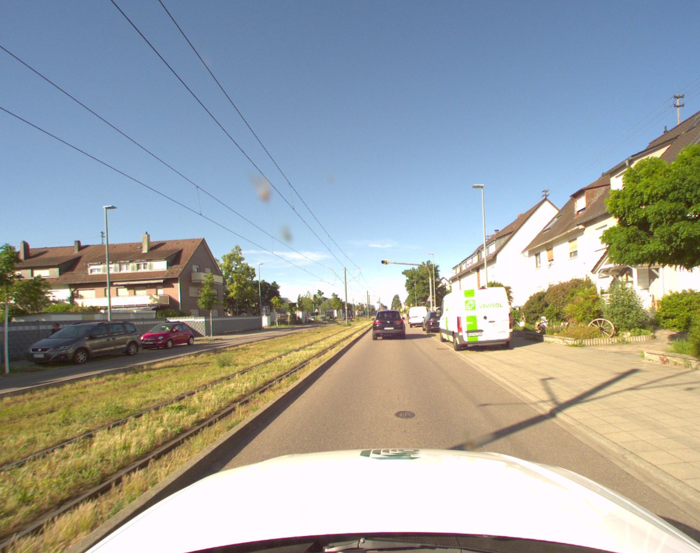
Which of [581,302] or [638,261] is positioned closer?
[638,261]

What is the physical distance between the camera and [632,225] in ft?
25.0

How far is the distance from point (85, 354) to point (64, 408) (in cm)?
1103

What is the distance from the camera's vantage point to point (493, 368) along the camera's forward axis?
346 inches

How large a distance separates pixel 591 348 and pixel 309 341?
14579 millimetres

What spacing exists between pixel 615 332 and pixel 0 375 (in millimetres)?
21353

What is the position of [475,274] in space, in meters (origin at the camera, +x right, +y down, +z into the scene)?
(17.29, -0.26, 48.40)

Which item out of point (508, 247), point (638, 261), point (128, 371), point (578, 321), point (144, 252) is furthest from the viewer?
point (144, 252)

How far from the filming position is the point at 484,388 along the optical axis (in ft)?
22.2

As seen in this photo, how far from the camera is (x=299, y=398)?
21.6 ft

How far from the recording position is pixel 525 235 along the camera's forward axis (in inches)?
1493

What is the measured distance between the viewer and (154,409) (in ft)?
20.8

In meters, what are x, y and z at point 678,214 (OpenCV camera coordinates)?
(6.32, -1.18, 6.50)

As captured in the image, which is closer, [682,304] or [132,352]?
[682,304]

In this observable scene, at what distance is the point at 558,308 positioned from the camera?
18051 millimetres

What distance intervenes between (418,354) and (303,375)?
5196mm

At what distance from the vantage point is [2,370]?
13929mm

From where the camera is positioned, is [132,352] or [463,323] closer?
[463,323]

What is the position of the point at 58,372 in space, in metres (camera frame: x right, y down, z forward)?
(-10.30, 3.47, 13.80)

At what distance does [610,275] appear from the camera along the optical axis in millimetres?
18385

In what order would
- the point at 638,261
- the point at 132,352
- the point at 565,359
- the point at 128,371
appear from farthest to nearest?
the point at 132,352 → the point at 128,371 → the point at 565,359 → the point at 638,261

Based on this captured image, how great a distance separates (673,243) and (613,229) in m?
2.02

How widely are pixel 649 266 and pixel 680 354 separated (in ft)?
6.49
